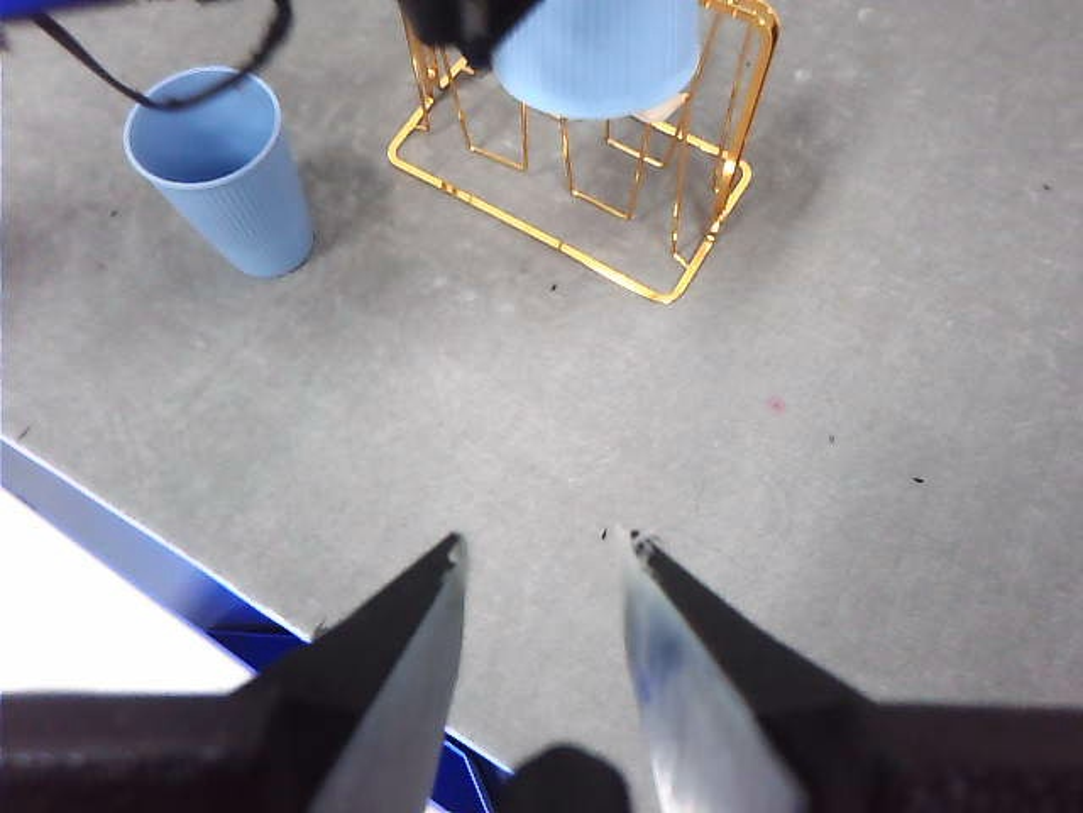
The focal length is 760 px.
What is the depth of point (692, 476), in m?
0.45
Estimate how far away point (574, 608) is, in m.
0.42
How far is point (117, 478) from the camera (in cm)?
44.0
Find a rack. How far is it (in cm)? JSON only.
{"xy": [672, 298], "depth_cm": 48.8}
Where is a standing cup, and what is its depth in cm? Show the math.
Location: (220, 160)
Opposite edges: (195, 105), (244, 272)
Apparent span = sqrt((244 - 195)**2 + (272 - 105)**2) = 174 px
True span ~ 9.9 cm
Depth = focal length * true span / apparent span = 760 * 9.9 / 174 = 43.2 cm
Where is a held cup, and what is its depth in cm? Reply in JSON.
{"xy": [594, 51], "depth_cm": 30.3}
